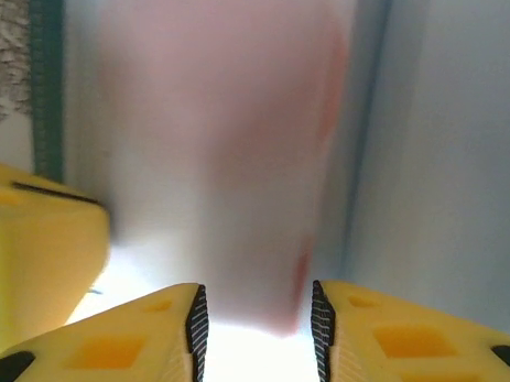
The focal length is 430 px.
Along where the gripper points, the separation between its tips and the reddish credit card near (230, 94) is seventeen millimetres.
Relative to the gripper, the card holder near (483, 117) is on the right.
Lining my fingers up with the reddish credit card near (230, 94) takes a sideways move of six millimetres left.
The distance between the lens and the card holder near (483, 117) is eighty millimetres.
According to the wrist camera, the card holder near (483, 117) sits relative to the claw's center line at forty-one millimetres up.
